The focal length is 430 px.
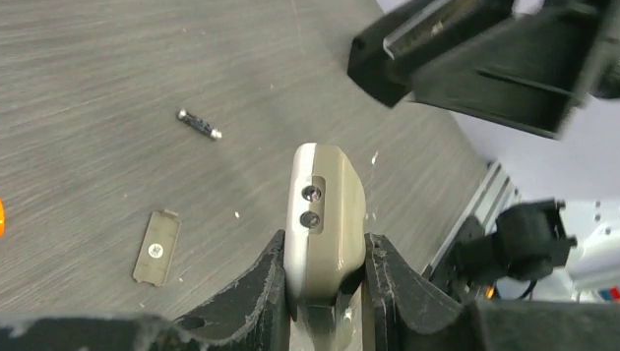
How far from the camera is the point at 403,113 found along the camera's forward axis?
0.662 meters

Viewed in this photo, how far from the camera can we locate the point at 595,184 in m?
0.719

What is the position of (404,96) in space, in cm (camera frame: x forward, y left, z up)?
(63.1, -14.3, 11.8)

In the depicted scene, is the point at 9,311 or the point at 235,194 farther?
the point at 235,194

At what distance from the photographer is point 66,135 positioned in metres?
0.331

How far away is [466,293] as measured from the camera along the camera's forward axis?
1.792 ft

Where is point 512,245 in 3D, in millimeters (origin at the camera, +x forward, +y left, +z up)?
(485, -240, -83)

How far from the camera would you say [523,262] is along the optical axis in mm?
480

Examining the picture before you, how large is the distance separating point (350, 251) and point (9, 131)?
30.0 centimetres

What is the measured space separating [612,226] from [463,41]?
1.040 ft

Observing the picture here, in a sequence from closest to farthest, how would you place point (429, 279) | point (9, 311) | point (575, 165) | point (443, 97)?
point (443, 97) < point (9, 311) < point (429, 279) < point (575, 165)

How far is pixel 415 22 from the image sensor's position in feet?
1.802

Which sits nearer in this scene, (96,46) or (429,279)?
(96,46)

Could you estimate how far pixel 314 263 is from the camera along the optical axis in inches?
4.20

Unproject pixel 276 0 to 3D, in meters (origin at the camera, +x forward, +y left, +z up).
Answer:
(0.573, 0.044, 0.232)

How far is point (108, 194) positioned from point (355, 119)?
0.336 m

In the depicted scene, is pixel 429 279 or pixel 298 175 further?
pixel 429 279

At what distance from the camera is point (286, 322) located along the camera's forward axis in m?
0.113

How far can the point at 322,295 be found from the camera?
10.7 cm

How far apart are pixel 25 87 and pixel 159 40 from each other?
13.4 centimetres

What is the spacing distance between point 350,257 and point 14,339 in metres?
0.083

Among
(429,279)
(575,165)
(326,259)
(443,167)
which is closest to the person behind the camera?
(326,259)

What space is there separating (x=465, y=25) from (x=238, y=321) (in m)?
0.272
